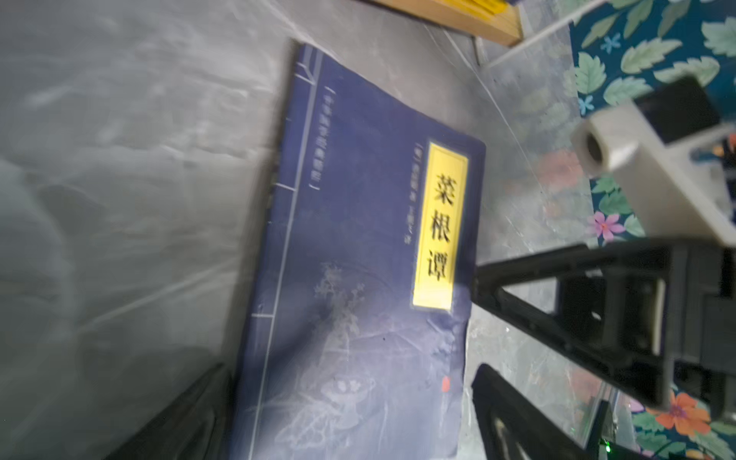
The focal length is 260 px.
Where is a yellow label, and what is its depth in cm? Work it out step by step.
Location: (443, 184)
Opposite edges: (431, 307), (449, 150)
Apparent size = sqrt((449 - 431)^2 + (307 - 150)^2) = 158 px
Physical size: about 9.2 cm
Distance from the camera = focal length * physical size / apparent size = 260 * 9.2 / 158 = 15.1 cm
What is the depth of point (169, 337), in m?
0.088
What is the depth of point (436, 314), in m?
0.151
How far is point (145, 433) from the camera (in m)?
0.064
